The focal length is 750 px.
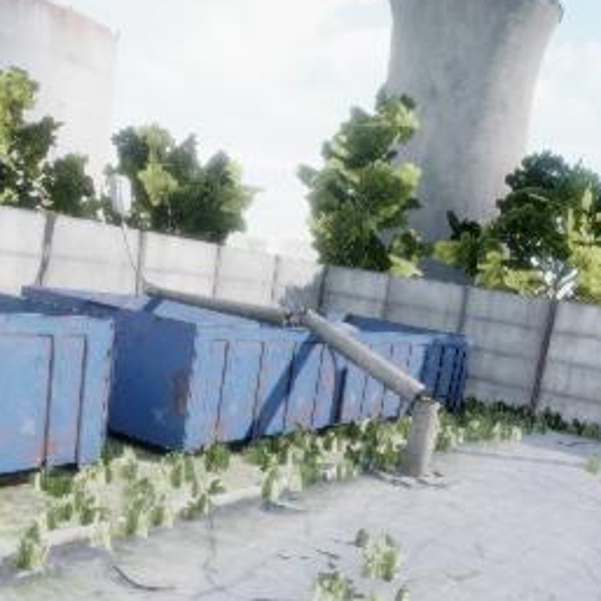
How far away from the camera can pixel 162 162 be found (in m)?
26.3

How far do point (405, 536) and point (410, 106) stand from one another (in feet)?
75.5

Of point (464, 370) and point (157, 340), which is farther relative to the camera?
point (464, 370)

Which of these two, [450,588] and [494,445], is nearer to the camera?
[450,588]

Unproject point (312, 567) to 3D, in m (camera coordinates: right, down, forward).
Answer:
(0.14, 3.17, 8.41)

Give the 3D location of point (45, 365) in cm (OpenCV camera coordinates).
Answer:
(-333, 94, 1001)

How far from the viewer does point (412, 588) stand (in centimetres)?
820

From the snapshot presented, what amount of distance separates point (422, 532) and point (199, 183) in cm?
1821

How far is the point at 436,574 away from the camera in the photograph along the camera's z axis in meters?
8.62

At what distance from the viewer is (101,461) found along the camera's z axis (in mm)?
10802

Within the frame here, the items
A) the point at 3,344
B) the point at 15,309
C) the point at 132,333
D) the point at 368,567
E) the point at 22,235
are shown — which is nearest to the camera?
the point at 368,567

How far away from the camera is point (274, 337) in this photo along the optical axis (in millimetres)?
13785

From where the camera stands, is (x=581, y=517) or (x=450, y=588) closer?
(x=450, y=588)

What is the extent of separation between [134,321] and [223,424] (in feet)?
7.43

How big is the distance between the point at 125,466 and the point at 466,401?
14423 mm

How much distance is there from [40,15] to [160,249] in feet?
122

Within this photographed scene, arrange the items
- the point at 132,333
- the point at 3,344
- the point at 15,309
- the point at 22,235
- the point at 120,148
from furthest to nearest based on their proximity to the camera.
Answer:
the point at 120,148 → the point at 22,235 → the point at 132,333 → the point at 15,309 → the point at 3,344

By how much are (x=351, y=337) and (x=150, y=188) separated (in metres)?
12.0

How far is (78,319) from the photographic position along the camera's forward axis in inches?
406

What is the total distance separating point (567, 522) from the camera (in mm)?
11866

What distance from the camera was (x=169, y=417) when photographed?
1229 centimetres

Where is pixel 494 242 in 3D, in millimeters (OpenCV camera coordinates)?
(7660, -2030, 30058)

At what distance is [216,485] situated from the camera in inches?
434
